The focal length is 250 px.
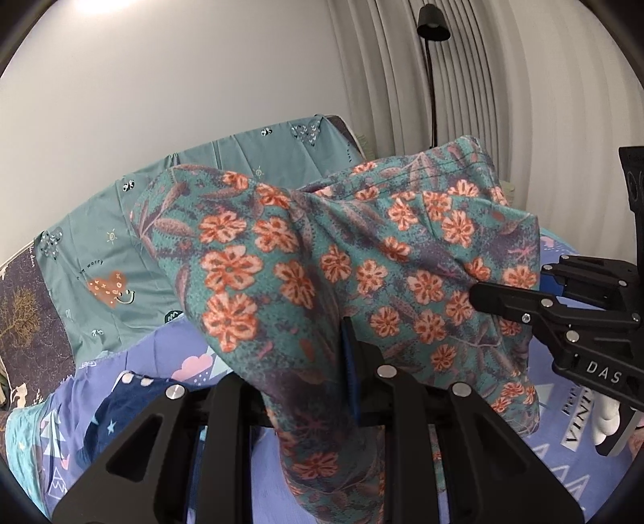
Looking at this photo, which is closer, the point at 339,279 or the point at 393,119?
the point at 339,279

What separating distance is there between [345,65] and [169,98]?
0.971 meters

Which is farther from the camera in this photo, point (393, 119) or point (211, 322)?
point (393, 119)

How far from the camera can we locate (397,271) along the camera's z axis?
0.438 feet

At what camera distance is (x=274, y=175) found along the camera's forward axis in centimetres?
97.8

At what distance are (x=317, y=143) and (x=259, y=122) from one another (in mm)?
305

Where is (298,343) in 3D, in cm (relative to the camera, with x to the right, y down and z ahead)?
(-0.7, 2.6, 7.7)

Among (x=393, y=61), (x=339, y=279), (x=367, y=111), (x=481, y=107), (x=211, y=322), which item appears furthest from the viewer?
(x=367, y=111)

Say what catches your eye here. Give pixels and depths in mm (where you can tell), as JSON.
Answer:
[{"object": "teal sheet", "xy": [242, 161], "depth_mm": 920}, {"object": "black floor lamp", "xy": [433, 24]}, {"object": "ribbed curtain", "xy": [522, 101]}]

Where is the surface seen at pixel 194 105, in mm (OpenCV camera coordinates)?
(-551, -698, 830)

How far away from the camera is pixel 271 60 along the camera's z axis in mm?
953

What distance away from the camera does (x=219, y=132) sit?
36.91 inches

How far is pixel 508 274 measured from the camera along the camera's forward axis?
116mm

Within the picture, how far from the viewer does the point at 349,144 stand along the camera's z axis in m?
1.085

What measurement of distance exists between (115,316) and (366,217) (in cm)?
92.5

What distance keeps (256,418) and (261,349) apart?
0.081ft

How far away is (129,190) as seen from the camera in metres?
0.707

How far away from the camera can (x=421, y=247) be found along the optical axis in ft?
0.429
